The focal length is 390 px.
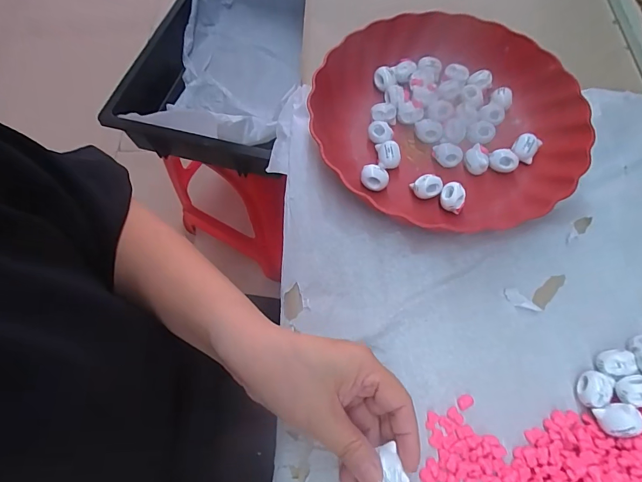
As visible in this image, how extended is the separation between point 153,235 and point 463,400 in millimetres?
264

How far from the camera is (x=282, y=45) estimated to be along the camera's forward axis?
0.79 m

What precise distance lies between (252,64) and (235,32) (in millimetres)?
103

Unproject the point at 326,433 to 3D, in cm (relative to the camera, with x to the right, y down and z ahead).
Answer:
(0.3, 11.5, 23.7)

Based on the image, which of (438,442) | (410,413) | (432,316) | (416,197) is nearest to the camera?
(410,413)

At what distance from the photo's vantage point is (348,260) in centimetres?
32.5

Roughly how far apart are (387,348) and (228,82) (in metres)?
0.71

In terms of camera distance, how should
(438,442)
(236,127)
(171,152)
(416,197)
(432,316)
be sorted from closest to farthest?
(438,442) < (432,316) < (416,197) < (236,127) < (171,152)

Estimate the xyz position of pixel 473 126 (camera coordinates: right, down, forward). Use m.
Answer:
(0.147, -0.110, 0.372)

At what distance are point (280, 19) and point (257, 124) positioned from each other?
0.35 m

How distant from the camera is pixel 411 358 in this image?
11.94 inches

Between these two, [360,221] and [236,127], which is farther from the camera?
[236,127]

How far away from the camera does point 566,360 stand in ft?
1.00

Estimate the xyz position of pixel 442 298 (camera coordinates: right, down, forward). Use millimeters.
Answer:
(99, 46, 318)

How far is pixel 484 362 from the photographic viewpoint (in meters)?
0.30

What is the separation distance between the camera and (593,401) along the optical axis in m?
0.28

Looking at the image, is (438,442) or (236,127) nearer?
(438,442)

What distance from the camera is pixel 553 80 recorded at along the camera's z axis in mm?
366

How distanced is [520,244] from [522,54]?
0.20 m

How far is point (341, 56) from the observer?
38.1cm

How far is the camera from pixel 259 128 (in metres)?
0.61

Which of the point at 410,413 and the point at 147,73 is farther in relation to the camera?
the point at 147,73

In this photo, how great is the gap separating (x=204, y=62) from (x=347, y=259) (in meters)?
0.70
